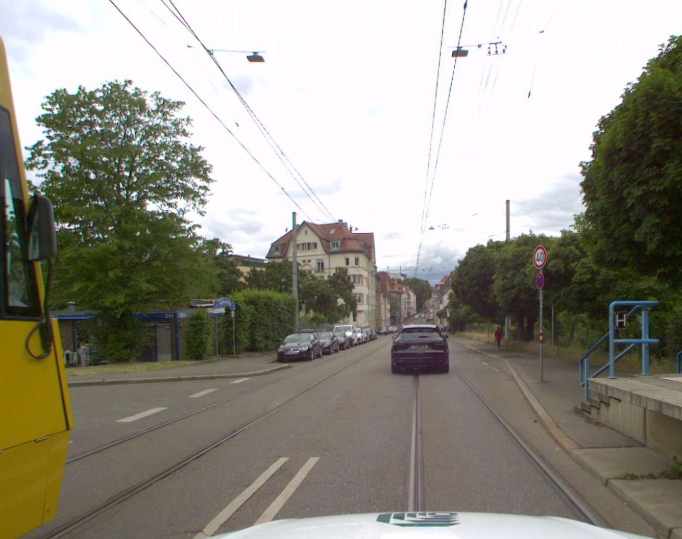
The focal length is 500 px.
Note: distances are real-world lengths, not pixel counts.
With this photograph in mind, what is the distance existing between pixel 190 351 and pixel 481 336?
3396 centimetres

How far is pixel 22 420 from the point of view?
310cm

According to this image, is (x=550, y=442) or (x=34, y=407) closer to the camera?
(x=34, y=407)

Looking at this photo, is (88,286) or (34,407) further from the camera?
(88,286)

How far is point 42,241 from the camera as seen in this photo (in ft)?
10.9

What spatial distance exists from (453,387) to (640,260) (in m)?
5.44

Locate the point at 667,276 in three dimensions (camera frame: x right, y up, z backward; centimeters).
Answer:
(796, -15, -1106)

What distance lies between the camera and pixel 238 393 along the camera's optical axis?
12.6 m

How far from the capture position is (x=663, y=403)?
12.2 ft

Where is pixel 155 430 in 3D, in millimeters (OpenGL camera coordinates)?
(-2953, -2621, -8367)

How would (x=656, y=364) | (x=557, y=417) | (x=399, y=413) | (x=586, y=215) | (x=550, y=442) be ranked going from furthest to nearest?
(x=656, y=364) → (x=586, y=215) → (x=399, y=413) → (x=557, y=417) → (x=550, y=442)

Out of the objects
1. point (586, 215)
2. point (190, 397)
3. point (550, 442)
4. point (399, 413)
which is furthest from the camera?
point (190, 397)

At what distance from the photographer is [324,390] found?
12595 millimetres

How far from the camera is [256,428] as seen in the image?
8.06 m

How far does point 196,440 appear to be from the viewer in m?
7.35

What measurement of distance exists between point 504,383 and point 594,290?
564 cm

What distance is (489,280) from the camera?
1159 inches

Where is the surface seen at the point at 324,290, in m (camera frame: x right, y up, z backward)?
(-1.47, -2.61, -59.52)

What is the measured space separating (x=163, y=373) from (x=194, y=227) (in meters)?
6.82

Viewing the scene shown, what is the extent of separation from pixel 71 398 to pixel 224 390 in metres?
9.99

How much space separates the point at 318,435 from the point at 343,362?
50.8 feet

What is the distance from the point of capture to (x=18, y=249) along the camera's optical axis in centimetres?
327

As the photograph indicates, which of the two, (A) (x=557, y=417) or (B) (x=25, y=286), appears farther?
(A) (x=557, y=417)
